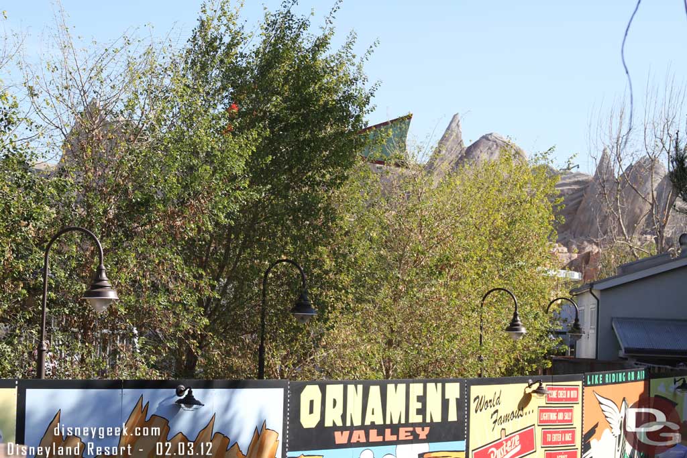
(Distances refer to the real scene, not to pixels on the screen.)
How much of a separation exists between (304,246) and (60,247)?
794 centimetres

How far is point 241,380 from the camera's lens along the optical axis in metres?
10.6

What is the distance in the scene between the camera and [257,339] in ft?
77.3

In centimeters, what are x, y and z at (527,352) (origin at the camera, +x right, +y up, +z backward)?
(695, -466, -2967)

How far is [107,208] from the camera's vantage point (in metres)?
16.8

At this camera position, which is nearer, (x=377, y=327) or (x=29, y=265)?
(x=29, y=265)

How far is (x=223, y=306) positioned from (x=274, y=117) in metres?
5.95

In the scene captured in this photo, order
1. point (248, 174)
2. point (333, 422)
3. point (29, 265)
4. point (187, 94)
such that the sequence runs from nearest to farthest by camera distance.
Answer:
point (333, 422) < point (29, 265) < point (187, 94) < point (248, 174)

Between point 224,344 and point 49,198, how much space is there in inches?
335

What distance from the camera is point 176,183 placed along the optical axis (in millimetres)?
16844

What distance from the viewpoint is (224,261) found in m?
23.8

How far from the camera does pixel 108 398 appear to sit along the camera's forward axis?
9.35m

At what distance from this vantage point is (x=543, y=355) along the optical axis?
3391 centimetres

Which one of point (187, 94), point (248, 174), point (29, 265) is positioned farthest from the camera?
point (248, 174)

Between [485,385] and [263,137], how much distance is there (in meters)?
12.4

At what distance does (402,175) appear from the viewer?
24.7 m

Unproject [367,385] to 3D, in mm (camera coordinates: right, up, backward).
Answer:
(362, -2321, -11633)

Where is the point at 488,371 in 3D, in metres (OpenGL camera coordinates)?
(4.76, -4.68, -25.91)

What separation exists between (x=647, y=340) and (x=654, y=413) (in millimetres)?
17670

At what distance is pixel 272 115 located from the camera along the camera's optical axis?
24000 millimetres

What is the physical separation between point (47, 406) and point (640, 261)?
34407 mm

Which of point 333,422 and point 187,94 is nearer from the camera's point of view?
point 333,422

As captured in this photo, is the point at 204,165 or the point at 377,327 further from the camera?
the point at 377,327
